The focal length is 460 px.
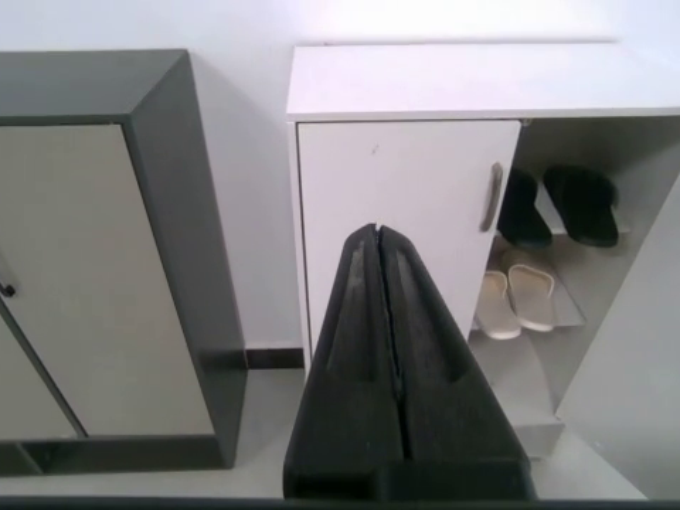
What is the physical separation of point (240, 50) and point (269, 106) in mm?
93

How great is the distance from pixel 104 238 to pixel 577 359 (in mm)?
761

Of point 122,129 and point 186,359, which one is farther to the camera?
point 186,359

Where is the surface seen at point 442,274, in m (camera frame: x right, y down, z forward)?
(0.135, 0.025, 0.626)

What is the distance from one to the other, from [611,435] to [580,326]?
0.185m

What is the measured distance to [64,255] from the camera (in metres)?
0.591

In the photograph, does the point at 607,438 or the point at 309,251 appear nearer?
the point at 309,251

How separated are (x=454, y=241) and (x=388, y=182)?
123 millimetres

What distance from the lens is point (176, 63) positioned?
2.103 feet

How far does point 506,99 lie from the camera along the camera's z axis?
20.31 inches

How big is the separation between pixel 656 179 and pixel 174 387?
766 millimetres

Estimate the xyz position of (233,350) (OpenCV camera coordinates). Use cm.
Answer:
(-22.2, 19.7, 97.0)

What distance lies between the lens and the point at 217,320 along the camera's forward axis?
32.98 inches

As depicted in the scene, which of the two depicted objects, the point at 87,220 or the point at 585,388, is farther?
the point at 585,388

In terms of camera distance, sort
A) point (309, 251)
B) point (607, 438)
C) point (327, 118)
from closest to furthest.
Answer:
1. point (327, 118)
2. point (309, 251)
3. point (607, 438)

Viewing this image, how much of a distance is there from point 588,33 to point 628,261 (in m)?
0.349

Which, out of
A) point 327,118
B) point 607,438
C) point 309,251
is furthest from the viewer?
point 607,438

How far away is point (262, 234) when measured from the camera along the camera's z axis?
90.8 cm

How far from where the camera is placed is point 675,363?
644mm

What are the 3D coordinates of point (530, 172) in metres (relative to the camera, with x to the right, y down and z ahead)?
(0.330, -0.145, 0.821)

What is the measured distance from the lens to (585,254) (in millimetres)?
794

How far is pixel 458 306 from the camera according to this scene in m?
0.661

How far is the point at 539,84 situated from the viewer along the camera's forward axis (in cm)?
56.1
